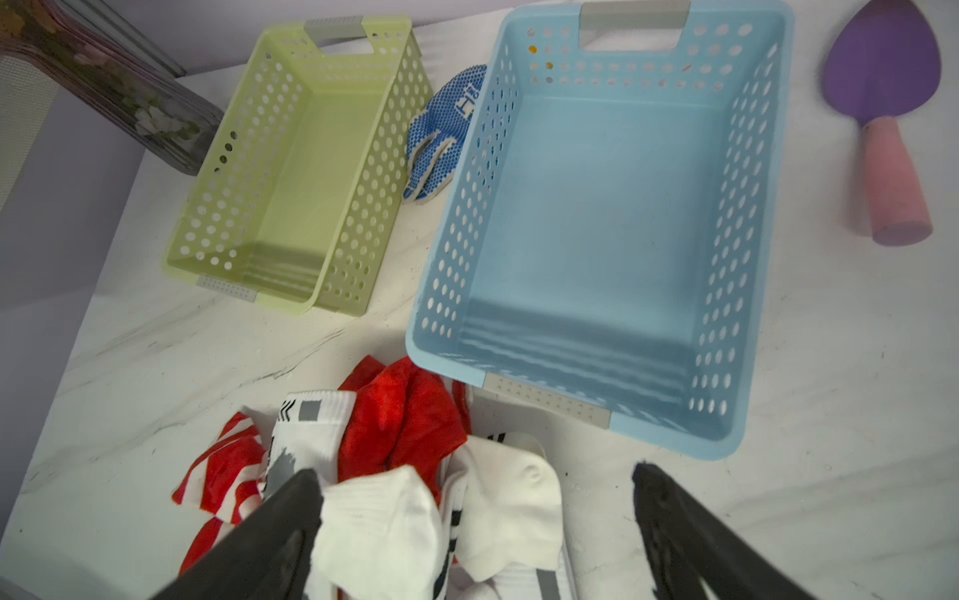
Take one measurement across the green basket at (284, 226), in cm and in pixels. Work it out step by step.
Actual size ≈ 21.9 cm
Opposite edges: (220, 125), (404, 184)
Apparent size = √((404 − 220)² + (184 − 125)²) = 193 px
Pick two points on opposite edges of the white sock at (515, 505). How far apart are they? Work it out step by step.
Actual size ≈ 6.9 cm
Opposite edges: (463, 509), (560, 503)
Apparent size = √((560 − 463)² + (509 − 503)²) = 97 px
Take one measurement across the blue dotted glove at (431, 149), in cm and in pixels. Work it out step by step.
Actual size ≈ 14.7 cm
Opposite edges: (415, 199), (456, 75)
Apparent size = √((456 − 415)² + (199 − 75)²) = 131 px
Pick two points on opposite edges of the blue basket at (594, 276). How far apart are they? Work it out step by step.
Actual size ≈ 21.1 cm
Opposite edges: (452, 188), (771, 234)
Apparent size = √((771 − 452)² + (234 − 188)²) = 322 px
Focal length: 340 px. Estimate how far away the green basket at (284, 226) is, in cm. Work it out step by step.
Depth = focal length × actual size ÷ apparent size = 340 × 21.9 ÷ 193 = 38.6 cm
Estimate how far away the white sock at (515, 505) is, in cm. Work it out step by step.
Depth = focal length × actual size ÷ apparent size = 340 × 6.9 ÷ 97 = 24.2 cm
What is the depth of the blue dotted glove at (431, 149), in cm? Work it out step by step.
Depth = focal length × actual size ÷ apparent size = 340 × 14.7 ÷ 131 = 38.2 cm
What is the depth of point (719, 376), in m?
0.209
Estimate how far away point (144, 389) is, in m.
0.425
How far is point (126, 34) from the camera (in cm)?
54.1
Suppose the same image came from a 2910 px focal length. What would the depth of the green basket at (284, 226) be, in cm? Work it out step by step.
Depth = focal length × actual size ÷ apparent size = 2910 × 21.9 ÷ 193 = 330.2 cm
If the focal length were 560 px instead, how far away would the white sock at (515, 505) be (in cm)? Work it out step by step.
Depth = focal length × actual size ÷ apparent size = 560 × 6.9 ÷ 97 = 39.8 cm
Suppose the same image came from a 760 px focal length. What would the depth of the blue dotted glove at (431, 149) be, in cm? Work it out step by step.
Depth = focal length × actual size ÷ apparent size = 760 × 14.7 ÷ 131 = 85.3 cm
